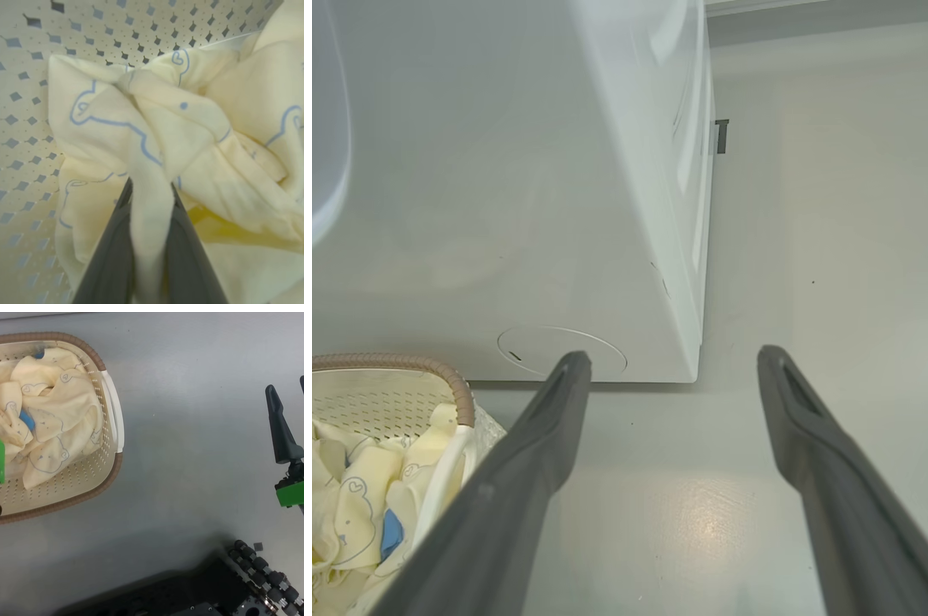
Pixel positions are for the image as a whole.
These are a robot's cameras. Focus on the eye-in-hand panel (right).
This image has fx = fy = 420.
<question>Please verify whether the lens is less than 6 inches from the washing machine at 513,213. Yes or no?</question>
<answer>No</answer>
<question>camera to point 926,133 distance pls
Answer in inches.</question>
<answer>19.6 inches</answer>
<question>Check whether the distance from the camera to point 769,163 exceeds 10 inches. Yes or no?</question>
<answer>Yes</answer>
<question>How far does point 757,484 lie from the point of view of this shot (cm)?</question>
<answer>34.0 centimeters</answer>
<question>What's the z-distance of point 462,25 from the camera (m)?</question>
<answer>0.142 meters</answer>
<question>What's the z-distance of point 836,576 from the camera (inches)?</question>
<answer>2.4 inches</answer>
